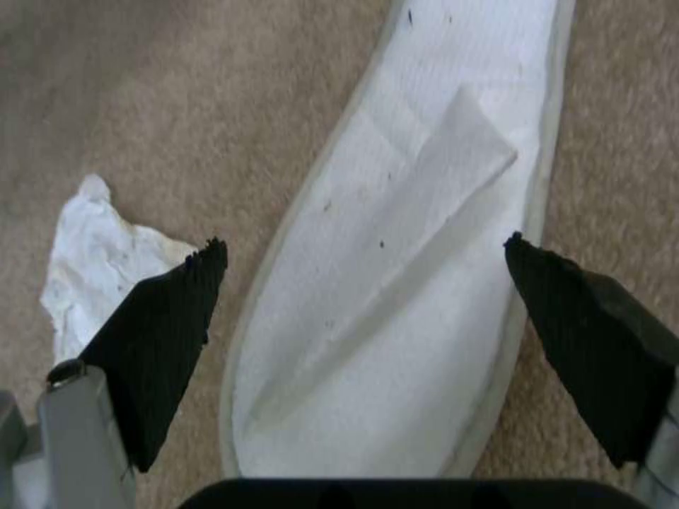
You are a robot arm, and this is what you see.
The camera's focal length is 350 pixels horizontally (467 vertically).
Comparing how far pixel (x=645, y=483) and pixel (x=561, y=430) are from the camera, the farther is pixel (x=561, y=430).
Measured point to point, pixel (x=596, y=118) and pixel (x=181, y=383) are 17 centimeters apart.
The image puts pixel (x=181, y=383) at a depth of 9 centimeters.
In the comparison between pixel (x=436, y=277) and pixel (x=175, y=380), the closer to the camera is pixel (x=175, y=380).
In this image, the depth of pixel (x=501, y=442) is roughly 13 centimeters.
